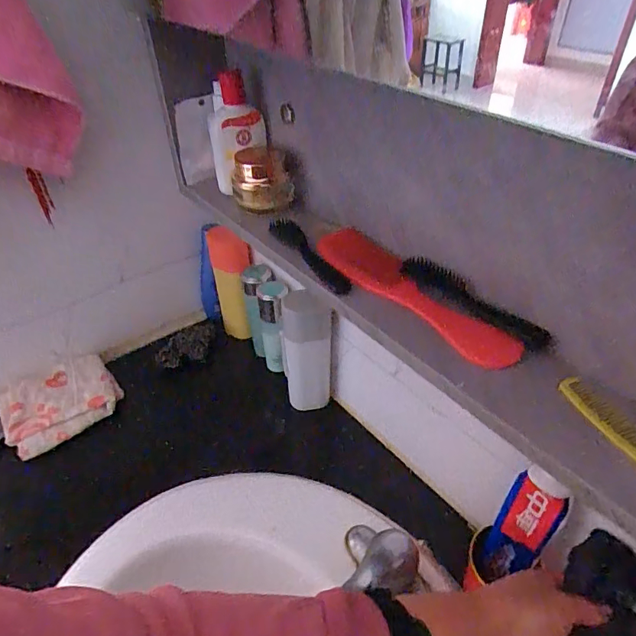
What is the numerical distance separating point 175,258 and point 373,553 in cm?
54.9

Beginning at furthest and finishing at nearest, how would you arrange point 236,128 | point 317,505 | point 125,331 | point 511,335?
point 125,331
point 317,505
point 236,128
point 511,335

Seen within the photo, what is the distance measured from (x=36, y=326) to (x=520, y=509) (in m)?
0.697

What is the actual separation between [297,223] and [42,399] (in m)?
0.498

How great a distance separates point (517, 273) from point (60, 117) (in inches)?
21.12

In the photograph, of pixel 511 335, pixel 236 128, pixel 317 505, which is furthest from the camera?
pixel 317 505

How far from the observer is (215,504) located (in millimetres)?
581

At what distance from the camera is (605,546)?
0.393 metres

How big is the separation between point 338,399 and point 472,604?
39.0 centimetres

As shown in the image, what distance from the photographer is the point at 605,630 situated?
36.0 centimetres

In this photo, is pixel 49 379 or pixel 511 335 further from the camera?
pixel 49 379

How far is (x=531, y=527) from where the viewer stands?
1.428ft

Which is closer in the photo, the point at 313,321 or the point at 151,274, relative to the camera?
the point at 313,321

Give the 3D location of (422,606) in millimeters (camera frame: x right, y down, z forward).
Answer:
(73, 203, 331)

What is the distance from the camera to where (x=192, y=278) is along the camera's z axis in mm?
816

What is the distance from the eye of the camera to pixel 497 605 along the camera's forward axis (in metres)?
0.341

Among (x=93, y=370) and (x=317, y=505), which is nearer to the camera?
(x=317, y=505)

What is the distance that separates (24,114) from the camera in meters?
0.509

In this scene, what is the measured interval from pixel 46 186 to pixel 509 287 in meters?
0.558

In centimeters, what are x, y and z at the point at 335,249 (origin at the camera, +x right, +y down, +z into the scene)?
(1.8, -6.8, 46.7)

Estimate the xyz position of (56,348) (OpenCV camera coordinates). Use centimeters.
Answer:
(-41.5, 4.9, 74.4)

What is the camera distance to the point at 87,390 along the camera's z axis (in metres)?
0.705

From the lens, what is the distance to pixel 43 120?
53.2 cm
